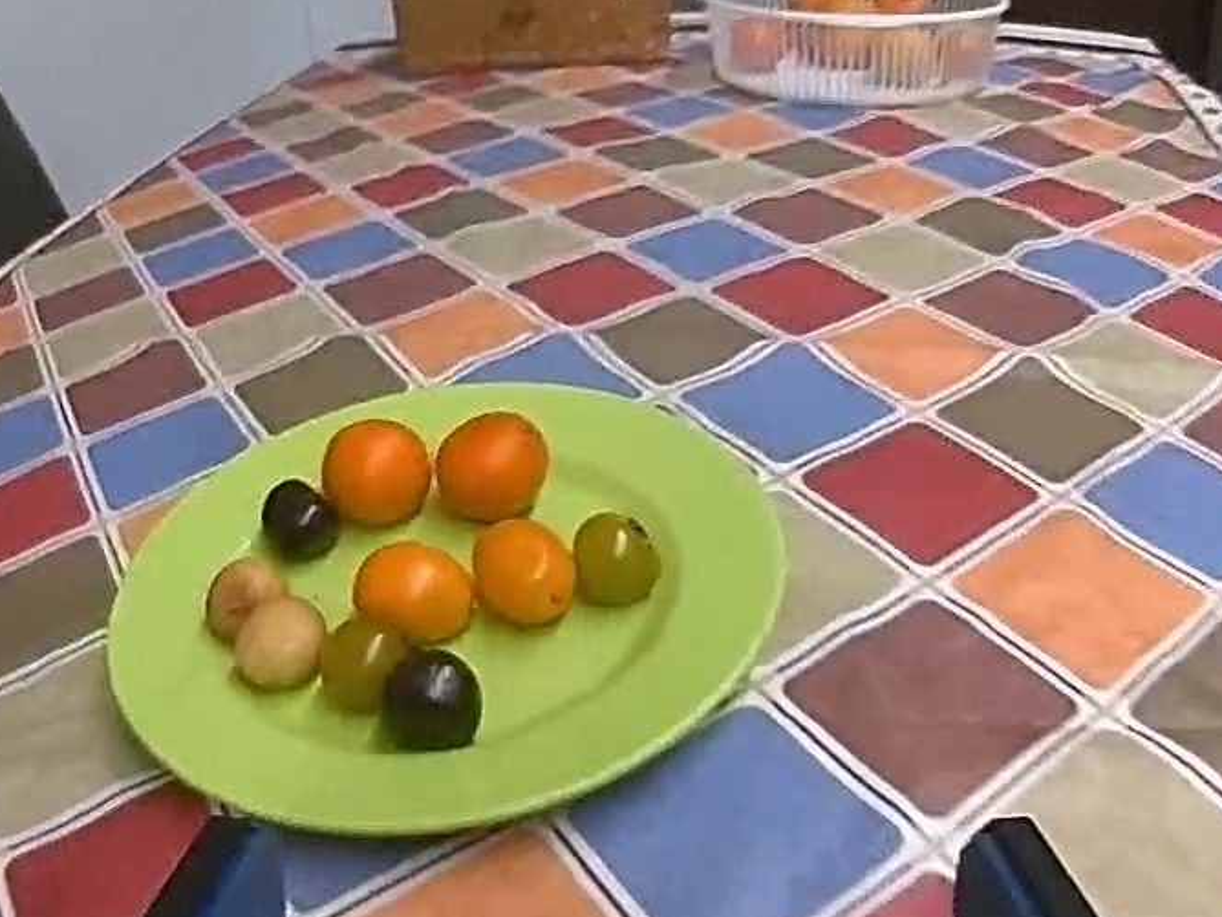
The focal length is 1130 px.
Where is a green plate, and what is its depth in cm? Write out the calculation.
Location: (597, 694)
Edges: (113, 692), (775, 527)
Apparent span = sqrt((775 - 113)^2 + (692 - 527)^2) = 682 px
Physical span ≈ 21.5 cm
Distance from the camera = focal length * physical span / apparent span = 1130 * 21.5 / 682 = 35.6 cm
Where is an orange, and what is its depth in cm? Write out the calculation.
Location: (494, 462)
Edges: (436, 481), (548, 451)
Apparent span = sqrt((548 - 436)^2 + (481 - 451)^2) = 116 px
Physical span ≈ 4.0 cm
Distance from the camera = focal length * physical span / apparent span = 1130 * 4.0 / 116 = 39.0 cm
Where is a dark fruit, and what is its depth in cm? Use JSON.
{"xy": [434, 694], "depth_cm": 30.1}
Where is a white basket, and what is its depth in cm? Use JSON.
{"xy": [769, 24], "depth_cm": 79.4}
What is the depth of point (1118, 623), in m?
0.34
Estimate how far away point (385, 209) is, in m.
0.69
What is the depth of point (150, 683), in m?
0.32
